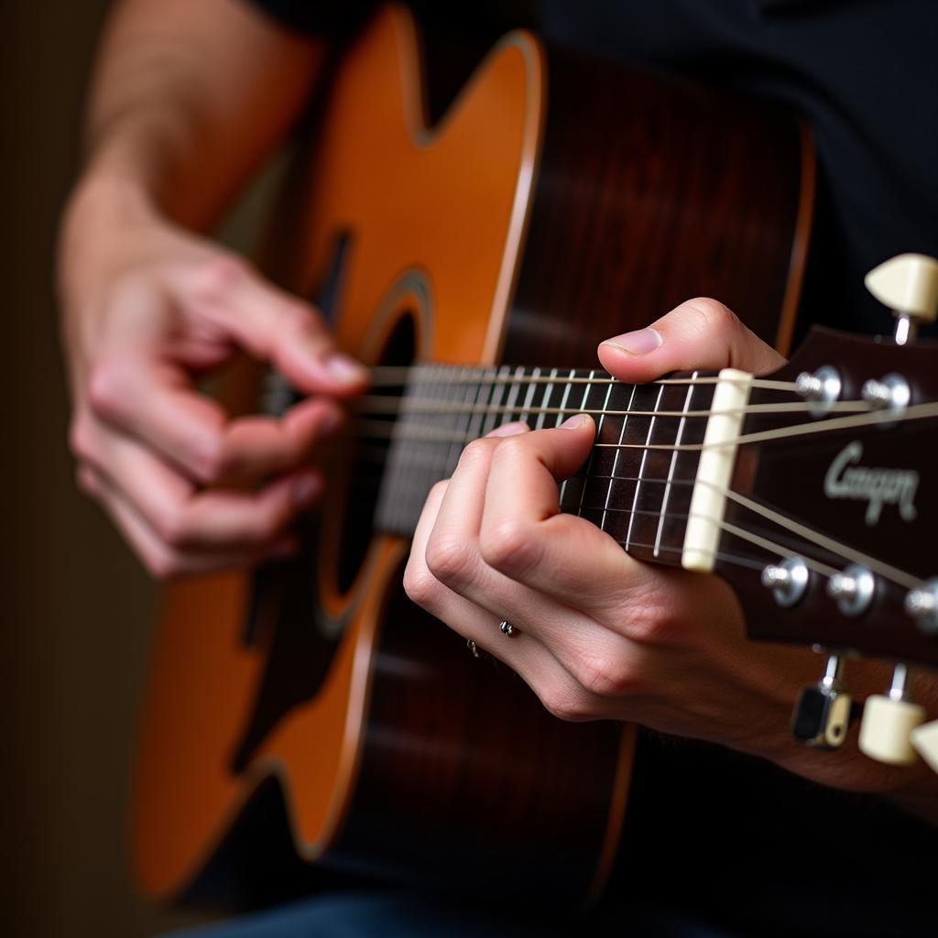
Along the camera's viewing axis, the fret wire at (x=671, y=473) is 0.42 meters out.
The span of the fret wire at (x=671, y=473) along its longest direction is 0.04 meters.
